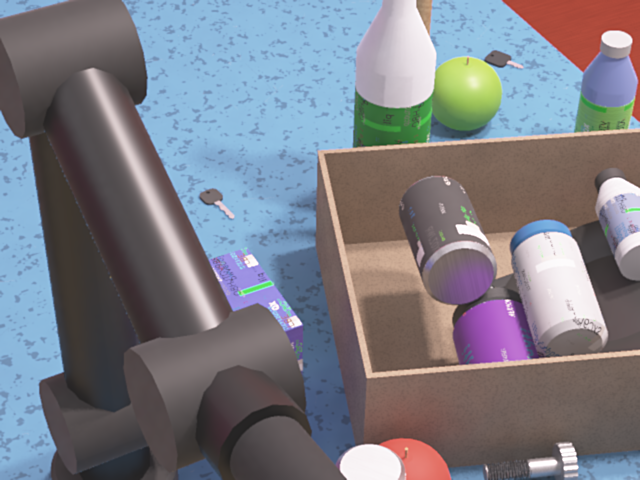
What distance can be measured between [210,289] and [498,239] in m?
0.646

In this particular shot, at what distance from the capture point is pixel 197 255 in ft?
3.156

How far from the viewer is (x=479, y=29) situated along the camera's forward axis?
1.841 meters

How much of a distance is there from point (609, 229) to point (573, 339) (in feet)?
0.574

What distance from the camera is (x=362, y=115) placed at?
4.889 ft

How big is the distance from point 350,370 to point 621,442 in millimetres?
242

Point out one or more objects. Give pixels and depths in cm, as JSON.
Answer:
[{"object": "jar", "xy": [556, 291], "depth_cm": 129.9}]

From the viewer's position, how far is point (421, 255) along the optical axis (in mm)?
1341

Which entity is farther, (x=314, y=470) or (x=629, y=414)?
(x=629, y=414)

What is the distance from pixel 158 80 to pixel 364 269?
39.1 centimetres

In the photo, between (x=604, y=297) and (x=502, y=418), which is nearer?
(x=502, y=418)

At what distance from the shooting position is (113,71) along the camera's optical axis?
1.010 meters

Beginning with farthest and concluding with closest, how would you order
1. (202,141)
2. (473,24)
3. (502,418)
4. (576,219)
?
(473,24) → (202,141) → (576,219) → (502,418)

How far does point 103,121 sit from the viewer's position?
0.985m

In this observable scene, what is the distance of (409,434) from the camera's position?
1290 millimetres

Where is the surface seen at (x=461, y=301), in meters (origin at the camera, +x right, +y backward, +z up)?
(0.124, -1.347, -0.054)

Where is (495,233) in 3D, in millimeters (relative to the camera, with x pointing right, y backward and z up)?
(177, -1555, 7)

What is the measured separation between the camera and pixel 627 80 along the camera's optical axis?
1.556m
